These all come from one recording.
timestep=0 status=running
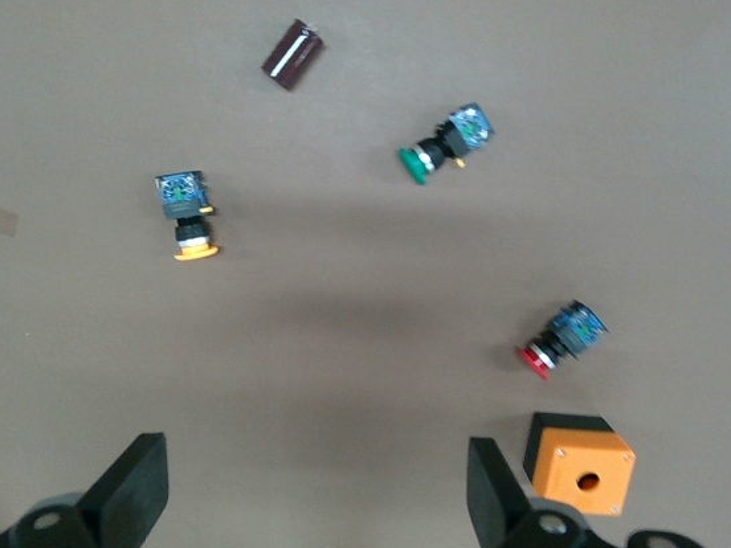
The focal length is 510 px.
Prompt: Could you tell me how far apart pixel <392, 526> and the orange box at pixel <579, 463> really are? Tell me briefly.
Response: Close to 0.220 m.

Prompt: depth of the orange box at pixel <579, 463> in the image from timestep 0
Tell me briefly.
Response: I'd estimate 0.490 m.

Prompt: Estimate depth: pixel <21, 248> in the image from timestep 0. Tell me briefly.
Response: Around 0.485 m.

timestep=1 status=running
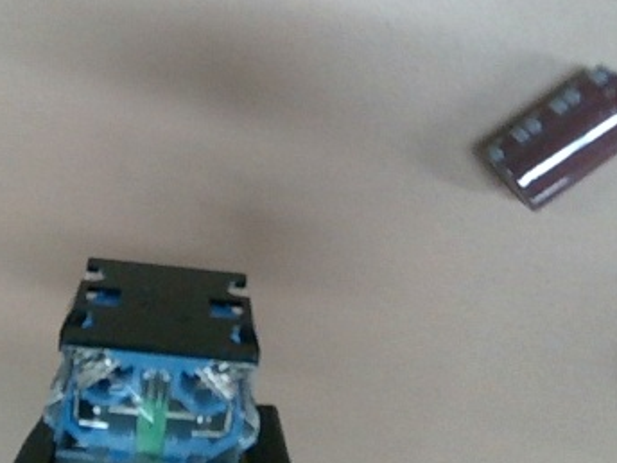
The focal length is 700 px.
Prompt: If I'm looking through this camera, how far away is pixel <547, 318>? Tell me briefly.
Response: 0.311 m or so.

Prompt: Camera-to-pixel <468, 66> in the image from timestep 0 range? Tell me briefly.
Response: The camera is 0.447 m from pixel <468, 66> in the image from timestep 0.

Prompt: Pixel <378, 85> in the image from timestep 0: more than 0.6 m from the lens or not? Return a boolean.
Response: false

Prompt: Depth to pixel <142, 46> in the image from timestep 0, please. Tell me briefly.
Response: Depth: 0.438 m.

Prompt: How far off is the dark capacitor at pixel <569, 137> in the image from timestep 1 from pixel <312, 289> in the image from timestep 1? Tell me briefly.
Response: That's roughly 0.116 m.

